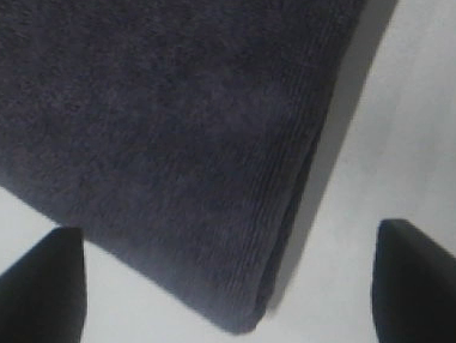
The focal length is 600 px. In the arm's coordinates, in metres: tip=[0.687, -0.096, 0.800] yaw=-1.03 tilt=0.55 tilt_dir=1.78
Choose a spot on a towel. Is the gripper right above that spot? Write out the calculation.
Towel: at (160, 0)
Spot straight below the gripper: (324, 187)
Gap right in the picture ≈ -0.053 m
Gap up in the picture ≈ 0.053 m
Picture right, in the arm's axes = (cos(yaw), sin(yaw)) = (cos(-1.03), sin(-1.03)) = (0.515, -0.857)
Picture up, in the arm's axes = (-sin(yaw), cos(yaw)) = (0.857, 0.515)
Move = gap right × picture right + gap up × picture up = -0.053 × (0.515, -0.857) + 0.053 × (0.857, 0.515) = (0.018, 0.073) m
Target = tip + move = (0.687, -0.096) + (0.018, 0.073) = (0.705, -0.023) m
Distance to move = √(0.018² + 0.073²) = 0.075 m
Lined up (within 0.02 m)? 0.075 ≥ 0.02, so no
